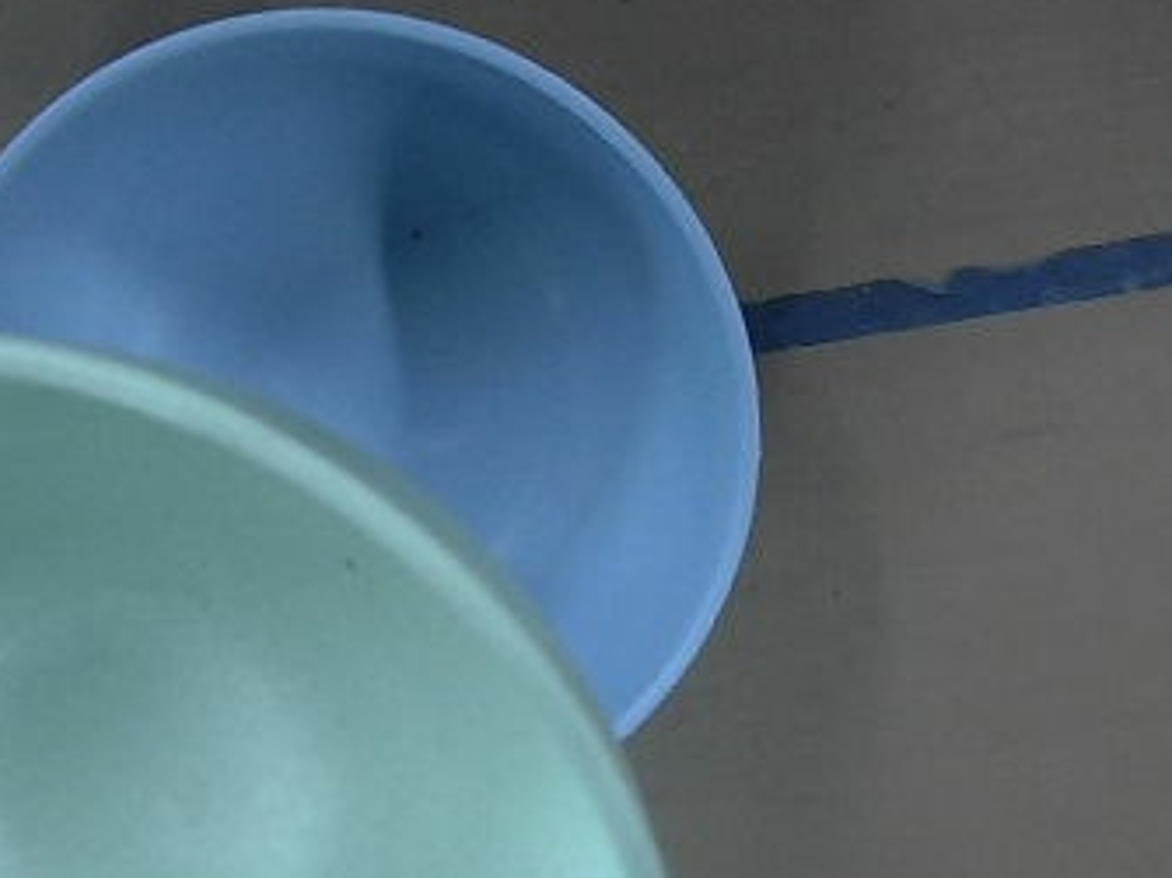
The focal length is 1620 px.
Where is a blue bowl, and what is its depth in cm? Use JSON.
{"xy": [351, 215], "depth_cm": 29.3}
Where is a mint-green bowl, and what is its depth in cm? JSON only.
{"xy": [8, 816], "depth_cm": 20.2}
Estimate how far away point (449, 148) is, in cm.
28.5
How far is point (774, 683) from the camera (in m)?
0.328
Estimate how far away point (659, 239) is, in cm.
26.7
